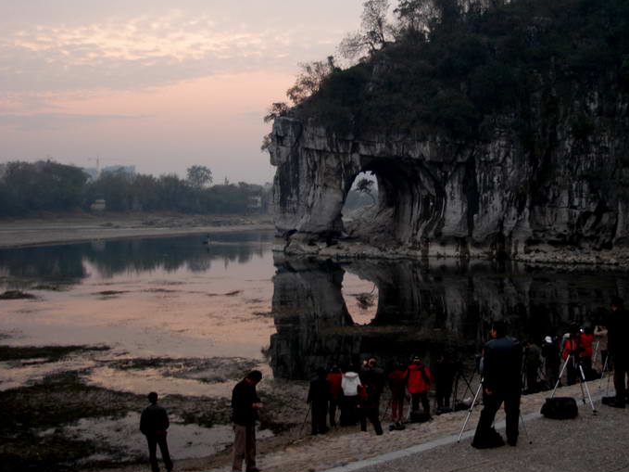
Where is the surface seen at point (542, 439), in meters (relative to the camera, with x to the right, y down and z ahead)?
(3.35, 2.98, 9.88)

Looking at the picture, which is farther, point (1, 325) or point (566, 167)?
point (566, 167)

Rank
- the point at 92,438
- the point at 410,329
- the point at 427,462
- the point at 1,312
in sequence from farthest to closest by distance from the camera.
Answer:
the point at 1,312
the point at 410,329
the point at 92,438
the point at 427,462

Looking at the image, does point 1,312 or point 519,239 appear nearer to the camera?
point 1,312

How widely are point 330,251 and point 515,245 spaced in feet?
60.5

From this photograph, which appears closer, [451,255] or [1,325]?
[1,325]

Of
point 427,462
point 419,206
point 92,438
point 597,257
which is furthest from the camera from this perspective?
point 419,206

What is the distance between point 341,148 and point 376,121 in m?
4.74

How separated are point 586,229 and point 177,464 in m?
54.8

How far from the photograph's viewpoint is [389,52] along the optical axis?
237 ft

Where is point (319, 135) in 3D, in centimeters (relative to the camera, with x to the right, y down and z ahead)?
(51, -1038, 7047)

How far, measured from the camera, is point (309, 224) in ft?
239

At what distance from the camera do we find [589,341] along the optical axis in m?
15.9

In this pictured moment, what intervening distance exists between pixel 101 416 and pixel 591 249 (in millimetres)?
52401

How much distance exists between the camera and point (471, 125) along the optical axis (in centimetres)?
6516

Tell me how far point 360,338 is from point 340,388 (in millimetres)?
12452

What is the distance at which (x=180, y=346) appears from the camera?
26.2 meters

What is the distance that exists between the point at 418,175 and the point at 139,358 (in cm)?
5043

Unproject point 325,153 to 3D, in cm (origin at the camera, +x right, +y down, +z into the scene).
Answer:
(120, -867, 7145)

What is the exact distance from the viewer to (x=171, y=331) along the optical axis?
29.3m

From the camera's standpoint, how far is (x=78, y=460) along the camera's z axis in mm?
14150

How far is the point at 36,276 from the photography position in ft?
168

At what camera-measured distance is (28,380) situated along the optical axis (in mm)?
21162
